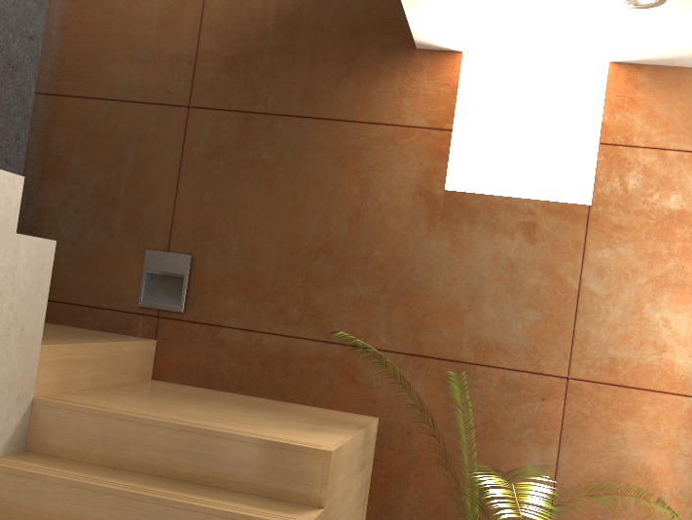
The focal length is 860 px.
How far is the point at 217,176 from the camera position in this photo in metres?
3.89

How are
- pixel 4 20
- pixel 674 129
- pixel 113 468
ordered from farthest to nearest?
pixel 4 20, pixel 674 129, pixel 113 468

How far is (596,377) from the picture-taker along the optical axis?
3.53m

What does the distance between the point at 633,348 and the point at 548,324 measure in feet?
1.12

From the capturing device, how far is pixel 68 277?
3989 millimetres

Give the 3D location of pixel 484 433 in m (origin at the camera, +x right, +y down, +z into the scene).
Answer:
(0.57, 0.72, 3.60)

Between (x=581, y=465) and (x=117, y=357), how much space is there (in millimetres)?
1936

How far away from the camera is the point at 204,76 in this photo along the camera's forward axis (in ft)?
12.9

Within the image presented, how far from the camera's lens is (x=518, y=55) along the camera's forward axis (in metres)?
3.68

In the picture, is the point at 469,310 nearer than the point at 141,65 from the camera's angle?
Yes

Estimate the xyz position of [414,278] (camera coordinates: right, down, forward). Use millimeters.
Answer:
(290, 77, 3697)

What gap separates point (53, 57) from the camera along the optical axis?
409cm

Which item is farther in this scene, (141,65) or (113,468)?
(141,65)

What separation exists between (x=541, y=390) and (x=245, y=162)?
1.61 meters

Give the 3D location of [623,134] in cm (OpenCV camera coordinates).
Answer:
(113, -51, 358)

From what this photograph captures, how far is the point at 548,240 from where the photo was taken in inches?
142

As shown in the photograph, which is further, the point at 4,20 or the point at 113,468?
the point at 4,20

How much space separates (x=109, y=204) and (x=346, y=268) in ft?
3.81

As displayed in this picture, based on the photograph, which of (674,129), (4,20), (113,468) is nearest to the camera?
(113,468)

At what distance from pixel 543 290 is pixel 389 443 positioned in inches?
35.7

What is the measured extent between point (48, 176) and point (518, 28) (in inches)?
88.3

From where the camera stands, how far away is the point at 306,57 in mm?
3857

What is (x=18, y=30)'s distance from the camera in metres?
3.90
